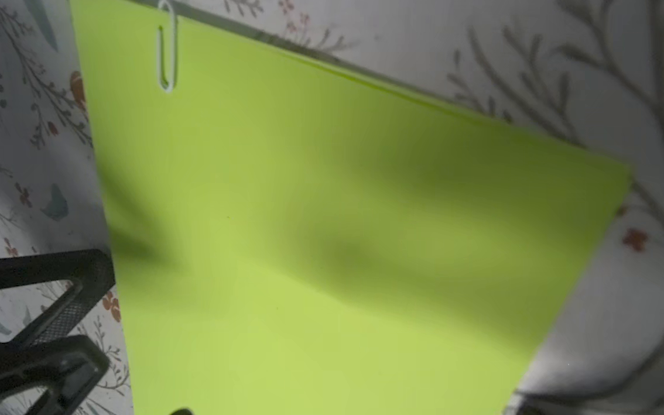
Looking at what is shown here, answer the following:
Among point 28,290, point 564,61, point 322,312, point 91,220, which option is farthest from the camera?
point 28,290

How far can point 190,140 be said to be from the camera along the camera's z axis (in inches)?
4.67

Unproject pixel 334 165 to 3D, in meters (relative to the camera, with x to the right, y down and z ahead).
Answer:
(0.001, -0.009, 0.094)

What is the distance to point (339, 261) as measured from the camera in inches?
4.06

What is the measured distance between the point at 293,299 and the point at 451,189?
0.059 metres

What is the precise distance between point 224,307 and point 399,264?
0.071m

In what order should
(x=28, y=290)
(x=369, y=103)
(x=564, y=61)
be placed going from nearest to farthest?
1. (x=564, y=61)
2. (x=369, y=103)
3. (x=28, y=290)

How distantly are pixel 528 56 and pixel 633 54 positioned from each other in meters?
0.015

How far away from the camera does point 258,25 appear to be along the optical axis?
0.094 metres

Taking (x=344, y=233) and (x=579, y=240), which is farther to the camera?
(x=344, y=233)

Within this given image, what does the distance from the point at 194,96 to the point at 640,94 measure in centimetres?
10.2

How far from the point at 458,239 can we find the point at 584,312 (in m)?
0.028

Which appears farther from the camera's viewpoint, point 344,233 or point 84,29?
point 84,29

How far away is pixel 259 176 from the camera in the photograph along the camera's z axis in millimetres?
108

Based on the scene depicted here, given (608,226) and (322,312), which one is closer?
(608,226)

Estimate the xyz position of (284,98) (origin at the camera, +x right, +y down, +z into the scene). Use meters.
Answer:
(-0.011, -0.024, 0.096)

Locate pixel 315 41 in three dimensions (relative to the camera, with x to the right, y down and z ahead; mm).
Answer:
(-3, -34, 87)

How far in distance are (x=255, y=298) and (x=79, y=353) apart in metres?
0.068

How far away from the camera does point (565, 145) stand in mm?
67

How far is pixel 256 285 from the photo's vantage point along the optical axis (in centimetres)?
12.4

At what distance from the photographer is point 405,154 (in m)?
0.084

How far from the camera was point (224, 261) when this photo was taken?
12.9 cm

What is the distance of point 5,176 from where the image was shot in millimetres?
202
